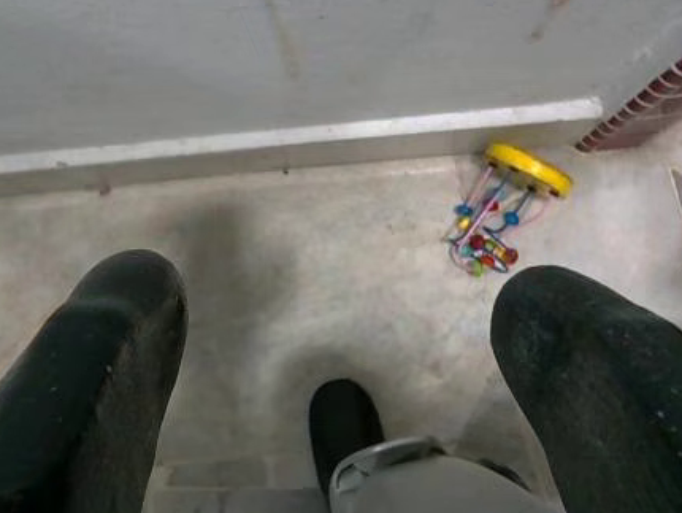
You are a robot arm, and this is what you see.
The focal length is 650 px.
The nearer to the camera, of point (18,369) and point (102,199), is point (18,369).
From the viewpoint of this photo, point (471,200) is 68cm away.
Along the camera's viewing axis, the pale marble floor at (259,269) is 68cm out.
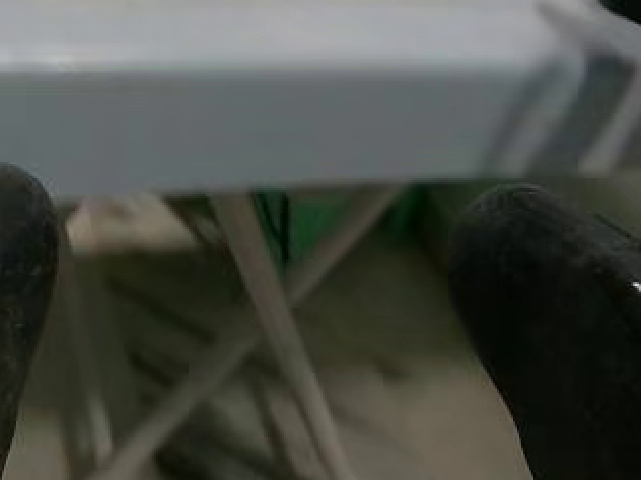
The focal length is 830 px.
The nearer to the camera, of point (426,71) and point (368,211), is point (426,71).
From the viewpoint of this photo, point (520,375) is 9cm away.
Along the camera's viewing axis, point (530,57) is 23cm out.
